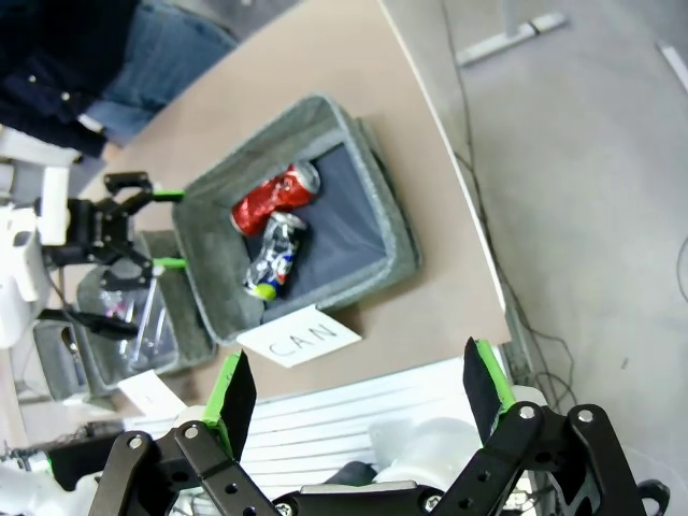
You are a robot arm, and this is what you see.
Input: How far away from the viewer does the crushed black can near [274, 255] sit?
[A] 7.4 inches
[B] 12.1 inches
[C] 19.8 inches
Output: [C] 19.8 inches
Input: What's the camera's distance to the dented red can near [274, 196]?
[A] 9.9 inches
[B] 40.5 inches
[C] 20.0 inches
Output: [C] 20.0 inches
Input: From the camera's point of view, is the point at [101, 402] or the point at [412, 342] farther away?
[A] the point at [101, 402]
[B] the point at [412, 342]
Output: [A] the point at [101, 402]
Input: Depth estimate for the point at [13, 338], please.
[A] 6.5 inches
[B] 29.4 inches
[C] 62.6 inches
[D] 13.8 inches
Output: [D] 13.8 inches
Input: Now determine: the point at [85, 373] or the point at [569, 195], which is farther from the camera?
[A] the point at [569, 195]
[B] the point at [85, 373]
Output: [A] the point at [569, 195]
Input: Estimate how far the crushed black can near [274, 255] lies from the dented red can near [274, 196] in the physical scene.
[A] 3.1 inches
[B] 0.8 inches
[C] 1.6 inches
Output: [A] 3.1 inches
